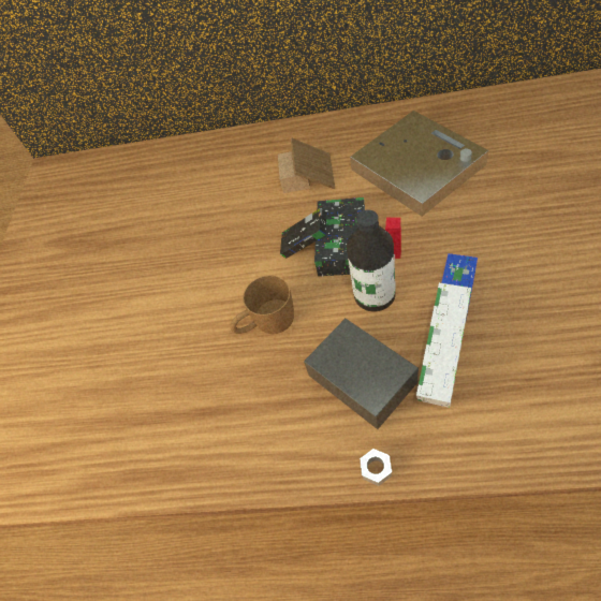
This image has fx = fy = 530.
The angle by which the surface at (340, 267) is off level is 90°.
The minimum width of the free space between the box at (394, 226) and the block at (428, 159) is 81 millimetres.
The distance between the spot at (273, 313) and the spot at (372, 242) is 191 millimetres.
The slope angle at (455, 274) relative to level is 0°.
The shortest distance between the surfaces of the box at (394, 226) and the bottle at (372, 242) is 43 millimetres.
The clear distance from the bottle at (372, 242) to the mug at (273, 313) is 98 millimetres.
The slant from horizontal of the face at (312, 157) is 39°.
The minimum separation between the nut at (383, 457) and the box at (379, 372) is 35 millimetres.
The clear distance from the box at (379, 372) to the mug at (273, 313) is 81 millimetres.
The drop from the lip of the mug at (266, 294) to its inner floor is 62 millimetres.
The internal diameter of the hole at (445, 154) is 29 millimetres.
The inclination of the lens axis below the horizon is 55°.
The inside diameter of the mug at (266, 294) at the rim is 73 millimetres.
